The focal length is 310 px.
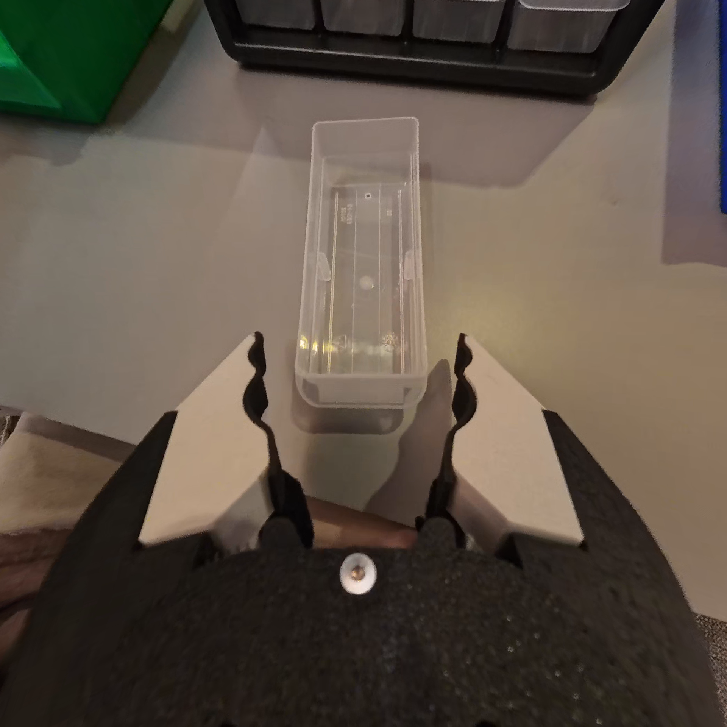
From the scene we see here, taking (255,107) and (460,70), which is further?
(255,107)

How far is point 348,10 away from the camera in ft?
0.635

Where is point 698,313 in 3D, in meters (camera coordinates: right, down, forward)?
(0.180, -0.027, 0.163)

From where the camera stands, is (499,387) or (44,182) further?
(44,182)

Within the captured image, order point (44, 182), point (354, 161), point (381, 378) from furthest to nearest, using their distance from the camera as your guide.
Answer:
point (44, 182) → point (354, 161) → point (381, 378)

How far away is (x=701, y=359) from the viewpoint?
0.157 meters

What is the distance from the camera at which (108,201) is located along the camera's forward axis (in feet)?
0.686

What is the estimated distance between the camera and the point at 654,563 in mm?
54

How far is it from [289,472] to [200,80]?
29.7 cm

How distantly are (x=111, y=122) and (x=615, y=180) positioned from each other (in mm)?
352

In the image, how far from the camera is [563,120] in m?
0.202

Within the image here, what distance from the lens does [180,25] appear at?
251 mm

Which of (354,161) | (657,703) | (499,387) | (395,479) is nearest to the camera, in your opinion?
(657,703)

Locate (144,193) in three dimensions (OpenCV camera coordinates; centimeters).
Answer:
(-15.0, -11.7, 20.9)

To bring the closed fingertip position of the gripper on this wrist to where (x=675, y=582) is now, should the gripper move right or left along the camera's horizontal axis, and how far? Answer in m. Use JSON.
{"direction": "right", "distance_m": 0.054}

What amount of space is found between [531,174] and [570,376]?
13.1 centimetres

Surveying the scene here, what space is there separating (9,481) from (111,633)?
0.948ft

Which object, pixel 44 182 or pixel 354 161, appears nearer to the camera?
pixel 354 161

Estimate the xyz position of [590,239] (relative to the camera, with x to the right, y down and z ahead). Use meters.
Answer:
(0.133, -0.073, 0.179)

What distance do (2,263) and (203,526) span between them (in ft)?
0.881

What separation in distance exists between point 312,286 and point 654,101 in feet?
0.845

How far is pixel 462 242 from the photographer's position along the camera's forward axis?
0.605ft

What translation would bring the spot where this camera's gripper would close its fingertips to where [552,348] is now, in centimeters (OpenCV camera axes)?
(10.2, 0.7, 1.2)

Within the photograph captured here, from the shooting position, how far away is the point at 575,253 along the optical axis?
17.7 cm

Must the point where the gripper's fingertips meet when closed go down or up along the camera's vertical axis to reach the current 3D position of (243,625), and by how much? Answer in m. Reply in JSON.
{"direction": "down", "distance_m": 0.053}

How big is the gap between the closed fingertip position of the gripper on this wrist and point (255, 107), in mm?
202

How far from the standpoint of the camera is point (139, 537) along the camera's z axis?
0.058 meters
